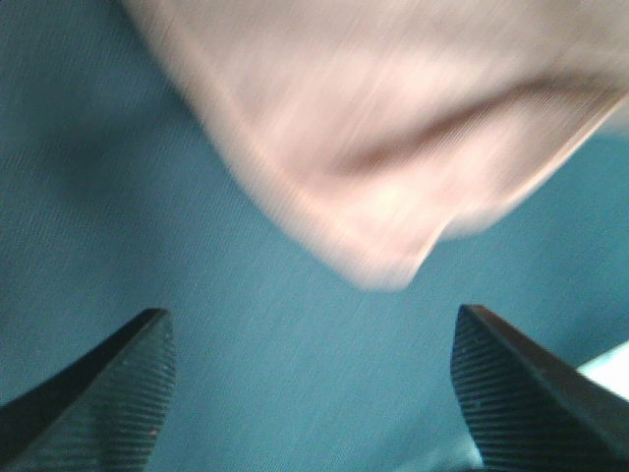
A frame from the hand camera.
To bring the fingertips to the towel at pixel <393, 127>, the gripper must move 4.8 cm to the right, 2.1 cm up and 17.0 cm forward.
